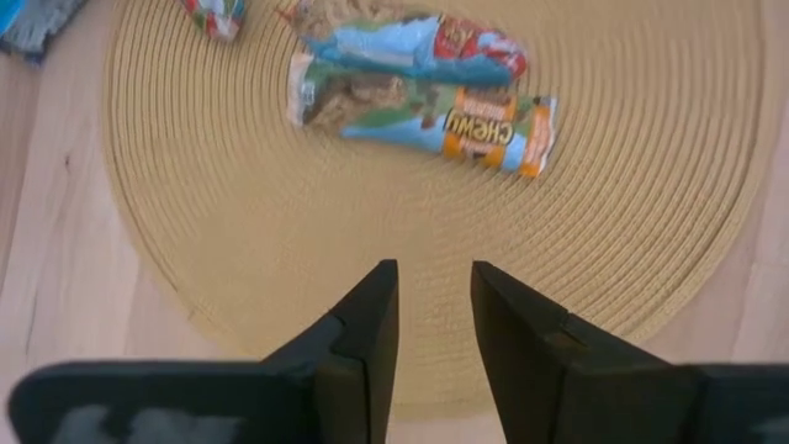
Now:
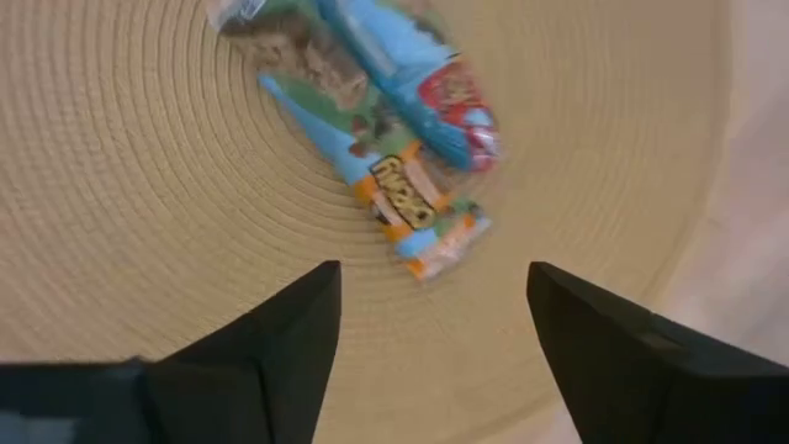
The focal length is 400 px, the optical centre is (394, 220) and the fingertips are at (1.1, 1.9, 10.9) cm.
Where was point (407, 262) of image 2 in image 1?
[520, 172]
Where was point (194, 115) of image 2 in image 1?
[322, 184]
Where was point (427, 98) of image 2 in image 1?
[444, 56]
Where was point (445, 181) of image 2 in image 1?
[503, 97]
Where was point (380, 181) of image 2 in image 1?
[457, 131]
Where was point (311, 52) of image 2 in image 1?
[357, 91]
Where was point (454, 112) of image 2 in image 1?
[468, 49]
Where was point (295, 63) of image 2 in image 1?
[353, 105]
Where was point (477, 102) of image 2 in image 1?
[479, 30]
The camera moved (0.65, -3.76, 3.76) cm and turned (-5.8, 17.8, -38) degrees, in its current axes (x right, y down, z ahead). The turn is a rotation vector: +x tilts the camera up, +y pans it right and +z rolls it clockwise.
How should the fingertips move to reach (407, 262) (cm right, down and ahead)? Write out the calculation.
In image 1: (520, 172)
Lens distortion: small
Corrected for the turn = (520, 172) rotated by (5.8, -17.8, 38) degrees = (416, 182)
Parallax in y = 182 − 262 = -80 px
Pixels from centre = 182 − 220 = -38 px
Depth = (focal length × move down − pixels from centre × move ahead) / parallax = (400 × (-3.76) − (-38) × 3.76) / (-80) = (-1504 − (-142.88)) / (-80) = -1361.12 / (-80) = 17.0 cm
Right of the camera = (x − centre x) × depth / focal length = (407 − 394) × 17.0 / 400 = 0.6 cm
Down from the camera = (y − centre y) × depth / focal length = (262 − 220) × 17.0 / 400 = 1.8 cm
From the fingertips = (right, down, depth) − fingertips = (0.6, 1.8, 17.0) − (1.1, 1.9, 10.9) = (-0.5, -0.1, 6.1) cm
Between the fingers? no
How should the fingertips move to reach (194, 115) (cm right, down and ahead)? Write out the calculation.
In image 1: (322, 184)
Lens distortion: small
Corrected for the turn = (322, 184) rotated by (5.8, -17.8, 38) degrees = (247, 55)
Parallax in y = 55 − 115 = -60 px
Pixels from centre = 55 − 220 = -165 px
Depth = (focal length × move down − pixels from centre × move ahead) / parallax = (400 × (-3.76) − (-165) × 3.76) / (-60) = (-1504 − (-620.4)) / (-60) = -883.6 / (-60) = 14.7 cm
Right of the camera = (x − centre x) × depth / focal length = (194 − 394) × 14.7 / 400 = -7.3 cm
Down from the camera = (y − centre y) × depth / focal length = (115 − 220) × 14.7 / 400 = -3.9 cm
From the fingertips = (right, down, depth) − fingertips = (-7.3, -3.9, 14.7) − (1.1, 1.9, 10.9) = (-8.4, -5.8, 3.8) cm
Between the fingers? no
